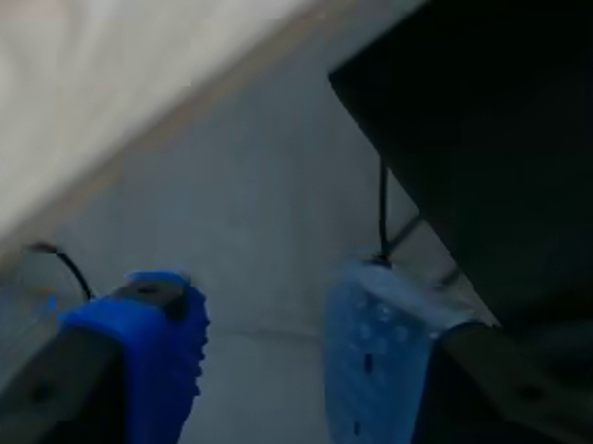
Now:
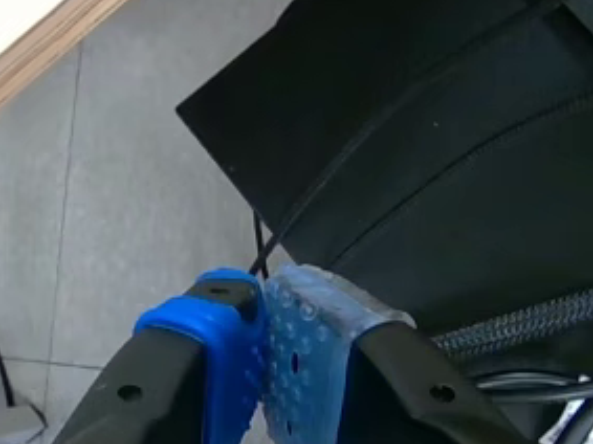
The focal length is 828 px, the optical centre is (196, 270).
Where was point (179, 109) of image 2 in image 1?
[331, 78]
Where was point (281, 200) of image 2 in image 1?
[435, 178]
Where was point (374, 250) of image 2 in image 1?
[528, 232]
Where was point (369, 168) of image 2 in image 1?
[529, 148]
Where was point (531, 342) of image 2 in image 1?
out of view
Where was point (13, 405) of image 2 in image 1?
hidden
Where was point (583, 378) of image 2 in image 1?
out of view
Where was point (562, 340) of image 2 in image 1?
out of view
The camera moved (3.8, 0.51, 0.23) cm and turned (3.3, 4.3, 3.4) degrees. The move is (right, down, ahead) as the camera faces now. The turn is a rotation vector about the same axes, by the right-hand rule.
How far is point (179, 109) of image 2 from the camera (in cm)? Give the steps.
Match in image 1: (331, 78)
Lens distortion: small
With the camera's turn undone = (331, 78) rotated by (-3.3, -4.3, -3.4) degrees = (257, 123)
Shift in x = 257 - 179 = 78 px
Pixels from centre = 257 - 196 = 61 px
Depth = (focal length * move right - pixels from centre * move ahead) / shift = (828 * 3.8 - 61 * 0.23) / 78 = (3146.4 - 14.03) / 78 = 3132.37 / 78 = 40.2 cm
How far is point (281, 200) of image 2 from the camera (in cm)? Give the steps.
Match in image 1: (435, 178)
Lens distortion: small
With the camera's turn undone = (435, 178) rotated by (-3.3, -4.3, -3.4) degrees = (364, 215)
Shift in x = 364 - 281 = 83 px
Pixels from centre = 364 - 196 = 168 px
Depth = (focal length * move right - pixels from centre * move ahead) / shift = (828 * 3.8 - 168 * 0.23) / 83 = (3146.4 - 38.64) / 83 = 3107.76 / 83 = 37.4 cm
